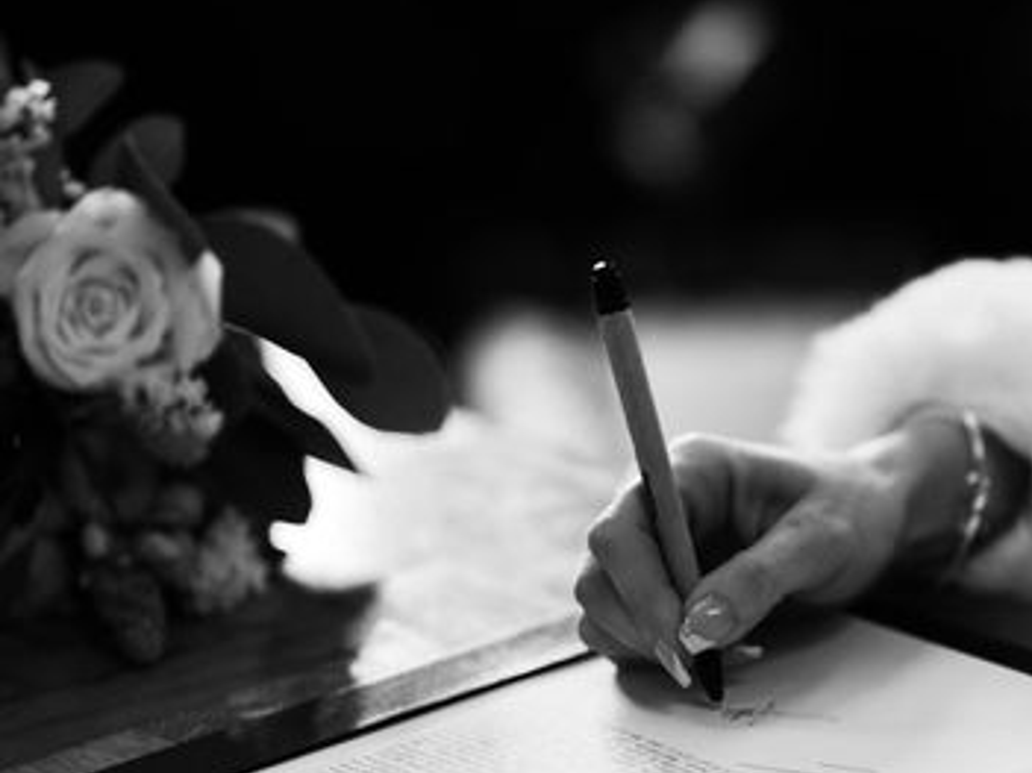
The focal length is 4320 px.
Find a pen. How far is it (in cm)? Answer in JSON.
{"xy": [648, 448], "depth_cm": 131.9}
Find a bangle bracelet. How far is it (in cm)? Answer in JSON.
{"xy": [974, 498], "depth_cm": 143.4}
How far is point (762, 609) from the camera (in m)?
1.331
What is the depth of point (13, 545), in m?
1.400
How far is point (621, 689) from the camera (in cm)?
132.0
